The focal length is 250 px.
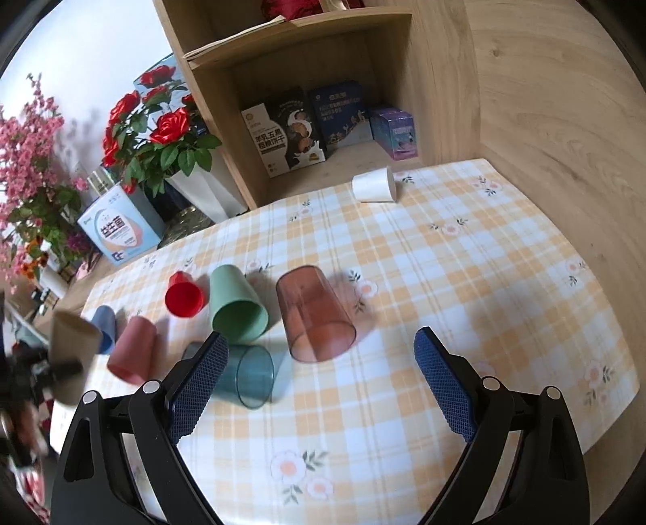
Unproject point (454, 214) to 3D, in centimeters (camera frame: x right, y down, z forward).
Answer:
(21.9, -8.6, 35.4)

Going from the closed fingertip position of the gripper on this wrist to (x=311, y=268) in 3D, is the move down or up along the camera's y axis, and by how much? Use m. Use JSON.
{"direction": "up", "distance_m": 0.036}

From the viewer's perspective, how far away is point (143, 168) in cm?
35.6

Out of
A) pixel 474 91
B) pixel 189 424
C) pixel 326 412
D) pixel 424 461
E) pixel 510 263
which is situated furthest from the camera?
pixel 474 91

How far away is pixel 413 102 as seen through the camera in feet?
1.436

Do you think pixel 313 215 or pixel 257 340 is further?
pixel 313 215

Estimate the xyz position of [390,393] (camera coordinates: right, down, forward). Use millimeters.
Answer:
(70, 123, 217)

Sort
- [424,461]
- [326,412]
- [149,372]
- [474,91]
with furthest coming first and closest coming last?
1. [474,91]
2. [149,372]
3. [326,412]
4. [424,461]

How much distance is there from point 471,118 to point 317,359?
544 mm

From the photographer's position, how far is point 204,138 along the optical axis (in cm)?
37.4

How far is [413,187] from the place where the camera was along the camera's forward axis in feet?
1.408

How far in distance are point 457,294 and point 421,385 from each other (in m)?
0.119

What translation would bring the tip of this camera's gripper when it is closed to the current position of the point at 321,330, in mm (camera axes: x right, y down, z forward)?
(1, 19, 91)

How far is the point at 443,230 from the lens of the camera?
33.9 centimetres

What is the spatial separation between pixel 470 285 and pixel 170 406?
0.313 meters

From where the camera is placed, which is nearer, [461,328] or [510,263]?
[461,328]

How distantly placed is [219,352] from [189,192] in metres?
0.493

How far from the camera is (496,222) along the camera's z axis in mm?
317

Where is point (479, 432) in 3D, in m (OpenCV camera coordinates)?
(0.045, 0.046, 0.047)

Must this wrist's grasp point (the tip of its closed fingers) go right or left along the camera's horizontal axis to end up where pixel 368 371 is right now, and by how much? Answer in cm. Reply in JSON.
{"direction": "right", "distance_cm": 5.0}

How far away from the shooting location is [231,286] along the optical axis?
28.6 cm

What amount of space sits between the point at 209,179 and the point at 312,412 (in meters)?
0.468

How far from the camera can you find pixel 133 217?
0.568 m

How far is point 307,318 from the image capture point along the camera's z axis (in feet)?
0.742

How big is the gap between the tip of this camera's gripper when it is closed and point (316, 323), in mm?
91

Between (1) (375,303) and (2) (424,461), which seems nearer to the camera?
(2) (424,461)

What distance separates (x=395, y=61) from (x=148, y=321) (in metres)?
0.731
